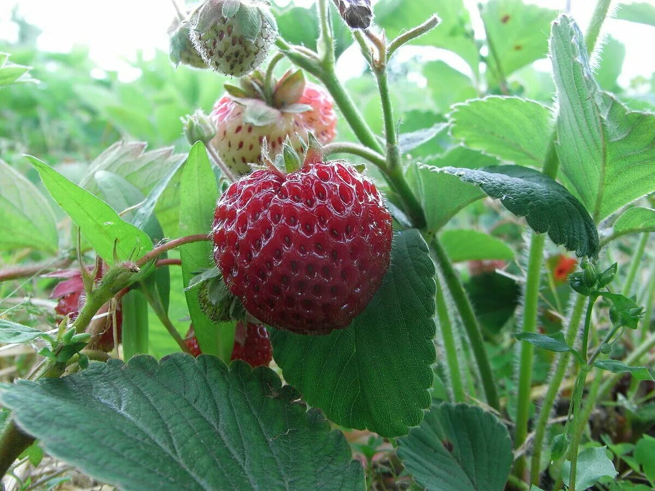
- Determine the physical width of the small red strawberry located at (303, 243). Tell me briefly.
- About 2.9 cm.
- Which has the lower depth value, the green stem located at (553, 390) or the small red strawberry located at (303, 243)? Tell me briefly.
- Should be the small red strawberry.
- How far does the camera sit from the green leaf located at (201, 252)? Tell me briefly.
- It's 15.6 cm away.
